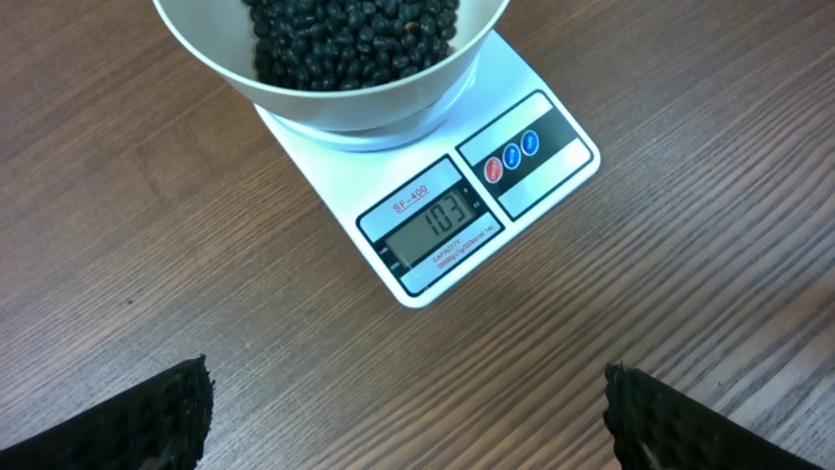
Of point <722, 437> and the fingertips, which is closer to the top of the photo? the fingertips
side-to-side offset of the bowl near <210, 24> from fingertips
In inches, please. 4.2 inches left
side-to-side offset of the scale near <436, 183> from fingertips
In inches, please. 0.4 inches right
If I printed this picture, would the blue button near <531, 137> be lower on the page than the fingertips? no
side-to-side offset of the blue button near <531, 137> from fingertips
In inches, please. 2.7 inches right
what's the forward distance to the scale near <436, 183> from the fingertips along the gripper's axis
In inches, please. 6.4 inches
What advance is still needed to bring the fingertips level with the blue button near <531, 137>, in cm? 18.4 centimetres
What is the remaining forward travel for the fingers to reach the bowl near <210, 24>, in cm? 17.0 centimetres
